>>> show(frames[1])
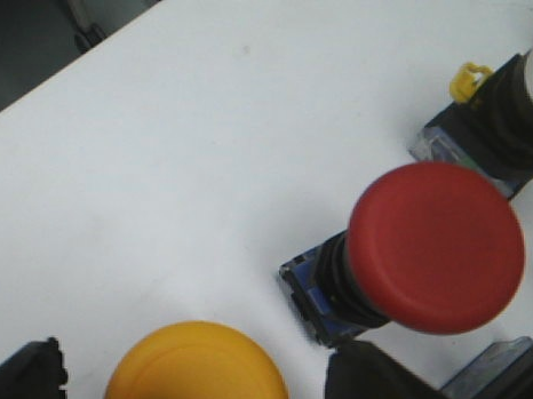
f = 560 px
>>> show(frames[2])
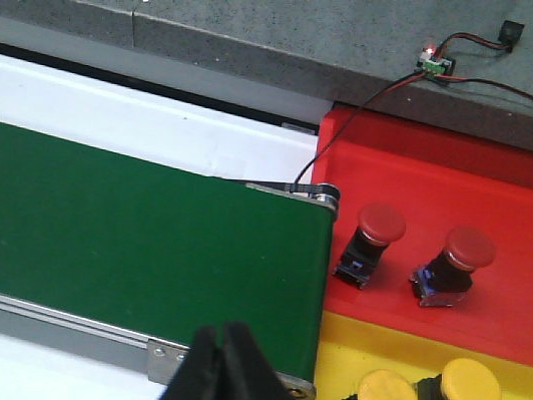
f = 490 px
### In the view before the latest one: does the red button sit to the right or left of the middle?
right

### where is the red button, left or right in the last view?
right

